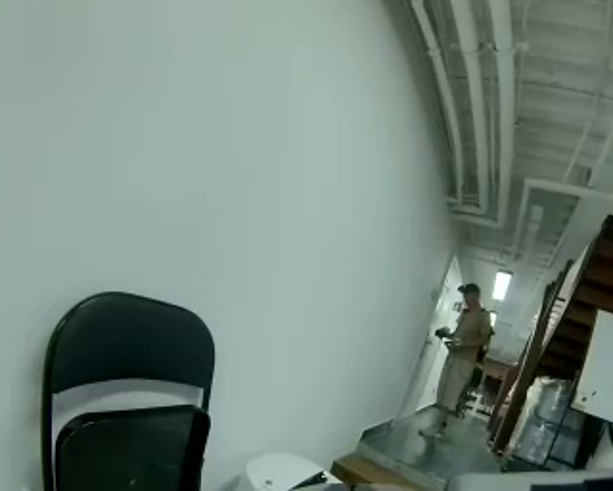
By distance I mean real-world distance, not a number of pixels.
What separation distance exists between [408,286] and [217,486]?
1.82 meters

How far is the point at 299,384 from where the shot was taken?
1.17m

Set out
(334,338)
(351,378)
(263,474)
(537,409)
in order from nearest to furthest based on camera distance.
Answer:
(263,474), (334,338), (351,378), (537,409)

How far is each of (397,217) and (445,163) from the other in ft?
3.23

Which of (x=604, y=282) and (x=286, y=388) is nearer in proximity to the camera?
(x=286, y=388)

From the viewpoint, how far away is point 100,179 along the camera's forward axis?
0.56 m

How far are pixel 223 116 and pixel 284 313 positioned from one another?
25.97 inches

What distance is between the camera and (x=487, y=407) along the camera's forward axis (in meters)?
4.00

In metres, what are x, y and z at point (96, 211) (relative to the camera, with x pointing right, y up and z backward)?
(-0.419, 0.090, -0.553)

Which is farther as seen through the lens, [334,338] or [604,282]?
[604,282]

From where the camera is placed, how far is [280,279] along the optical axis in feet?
3.32

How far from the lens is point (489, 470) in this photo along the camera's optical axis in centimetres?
180.2

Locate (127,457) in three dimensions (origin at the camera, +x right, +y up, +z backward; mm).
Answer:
(-443, -450, -505)

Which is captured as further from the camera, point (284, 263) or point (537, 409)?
point (537, 409)

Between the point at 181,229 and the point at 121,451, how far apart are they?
539 mm

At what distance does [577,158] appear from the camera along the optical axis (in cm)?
168.8

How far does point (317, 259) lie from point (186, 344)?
609 mm

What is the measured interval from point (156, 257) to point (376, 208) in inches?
43.86

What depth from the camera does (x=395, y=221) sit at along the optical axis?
171.6 cm

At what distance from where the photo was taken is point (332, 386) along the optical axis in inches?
55.28

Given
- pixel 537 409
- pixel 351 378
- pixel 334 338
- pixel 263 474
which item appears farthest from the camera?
pixel 537 409

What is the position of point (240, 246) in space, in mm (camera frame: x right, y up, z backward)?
(-191, 1, -861)

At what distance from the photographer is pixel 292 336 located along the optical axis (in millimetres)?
1094
